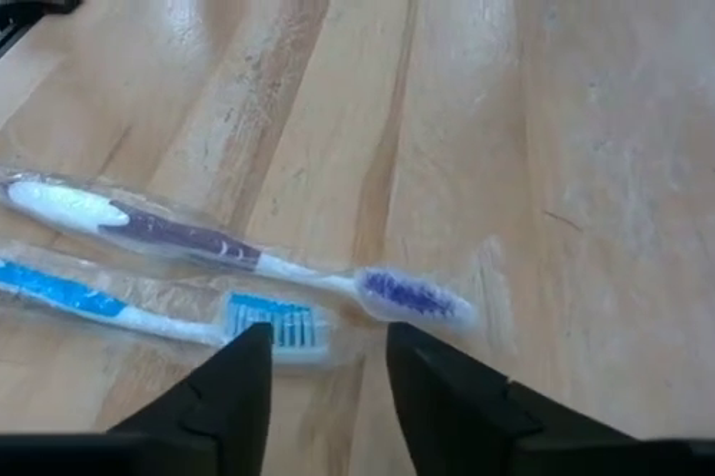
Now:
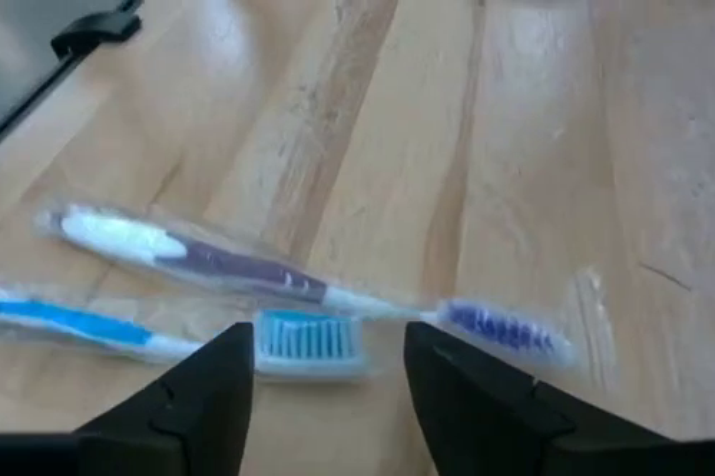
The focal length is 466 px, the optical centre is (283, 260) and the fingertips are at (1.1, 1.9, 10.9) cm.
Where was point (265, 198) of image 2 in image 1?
[210, 163]
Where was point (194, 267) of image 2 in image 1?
[135, 235]
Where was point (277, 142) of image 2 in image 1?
[223, 110]
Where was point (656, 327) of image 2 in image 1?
[554, 265]
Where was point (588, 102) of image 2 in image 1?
[508, 68]
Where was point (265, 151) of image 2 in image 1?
[212, 118]
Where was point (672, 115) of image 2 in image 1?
[577, 82]
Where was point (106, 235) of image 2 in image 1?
[51, 204]
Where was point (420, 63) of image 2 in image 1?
[359, 34]
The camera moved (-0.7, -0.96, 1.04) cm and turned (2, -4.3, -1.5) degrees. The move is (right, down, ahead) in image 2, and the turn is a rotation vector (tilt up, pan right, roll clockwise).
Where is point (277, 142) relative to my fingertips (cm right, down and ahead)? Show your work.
Same point in image 1: (223, 110)
Lens distortion: small
Without the rotation = (223, 110) rotated by (-2, 4.3, 1.5) degrees = (262, 128)
Parallax in x = 262 − 277 = -15 px
Pixels from centre = 262 − 283 = -21 px
Depth = (focal length × move right − pixels from centre × move ahead) ÷ parallax = (466 × (-0.7) − (-21) × 1.04) ÷ (-15) = (-326.2 − (-21.84)) ÷ (-15) = -304.36 ÷ (-15) = 20.3 cm
Right of the camera = (x − centre x) × depth ÷ focal length = (277 − 283) × 20.3 ÷ 466 = -0.3 cm
Down from the camera = (y − centre y) × depth ÷ focal length = (142 − 260) × 20.3 ÷ 466 = -5.1 cm
Offset = (right, down, depth) − fingertips = (-0.3, -5.1, 20.3) − (1.1, 1.9, 10.9) = (-1.4, -7.0, 9.4) cm
Would the fingertips close on that exact spot? no
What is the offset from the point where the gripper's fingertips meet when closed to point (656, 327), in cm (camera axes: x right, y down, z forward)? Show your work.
Same point in image 1: (554, 265)
Lens distortion: small
Without the rotation = (554, 265) rotated by (-2, 4.3, 1.5) degrees = (603, 290)
Parallax in x = 603 − 656 = -53 px
Pixels from centre = 603 − 283 = 320 px
Depth = (focal length × move right − pixels from centre × move ahead) ÷ parallax = (466 × (-0.7) − 320 × 1.04) ÷ (-53) = (-326.2 − 332.8) ÷ (-53) = -659 ÷ (-53) = 12.4 cm
Right of the camera ≈ 10.1 cm
Down from the camera ≈ 1.8 cm
Offset = (right, down, depth) − fingertips = (10.1, 1.8, 12.4) − (1.1, 1.9, 10.9) = (9.0, -0.1, 1.5) cm
Would the fingertips close on that exact spot? no
